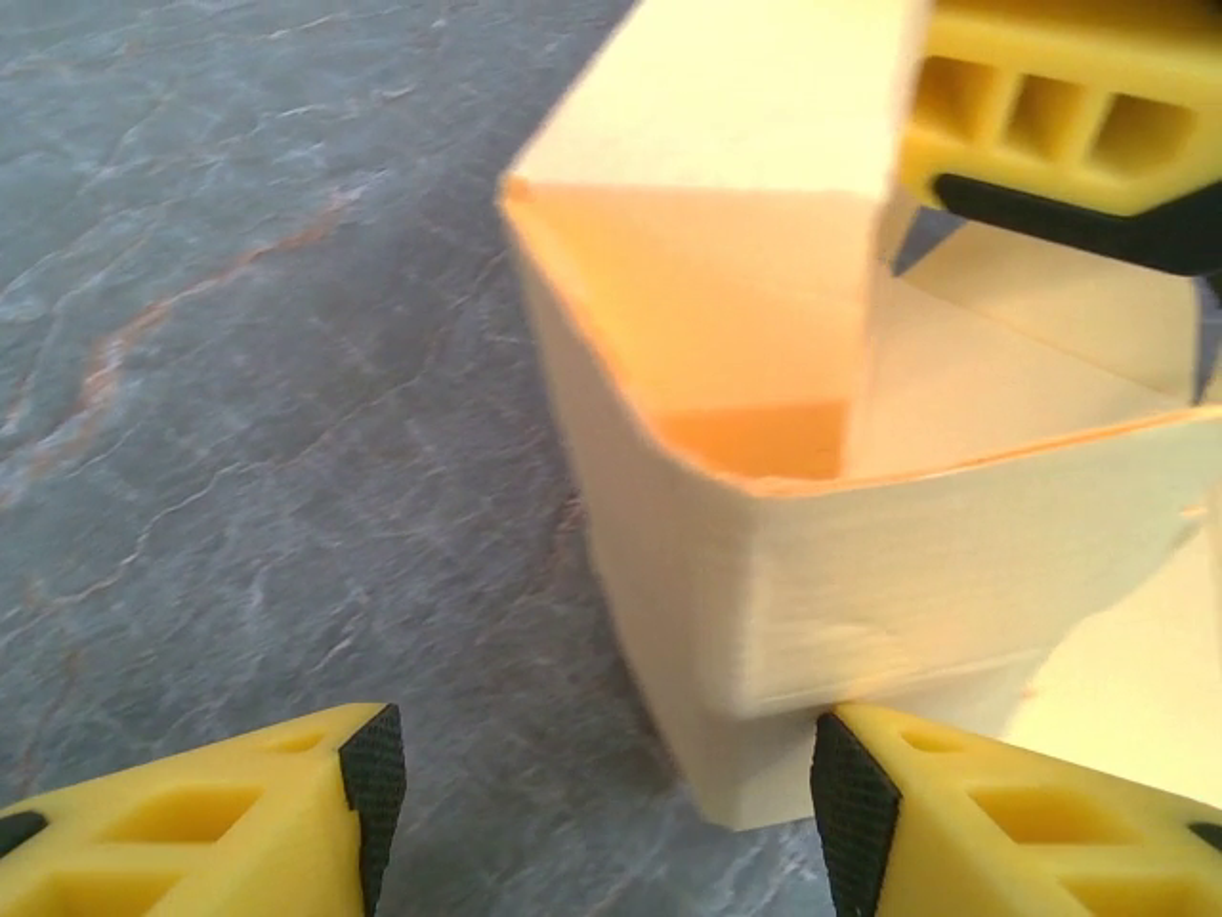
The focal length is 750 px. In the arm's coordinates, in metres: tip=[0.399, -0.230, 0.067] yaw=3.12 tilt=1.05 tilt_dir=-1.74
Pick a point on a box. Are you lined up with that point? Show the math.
Box: pixel (802, 554)
Where the gripper would land if it went straight down: (546, 804)
Offset right in the image ≈ 0.010 m
Offset up in the image ≈ 0.008 m
Image right, in the arm's axes = (cos(yaw), sin(yaw)) = (cos(3.12), sin(3.12)) = (-1.000, 0.022)
Image up, in the arm's axes = (-sin(yaw), cos(yaw)) = (-0.022, -1.000)
Move = offset right · image right + offset up · image up = 0.010 · (-1.000, 0.022) + 0.008 · (-0.022, -1.000) = (-0.010, -0.008) m
New position = tip + move = (0.399, -0.230) + (-0.010, -0.008) = (0.389, -0.238) m
Length of the move = √((-0.010)² + (-0.008)²) = 0.013 m
Lined up (within 0.02 m)? 0.013 < 0.02, so yes
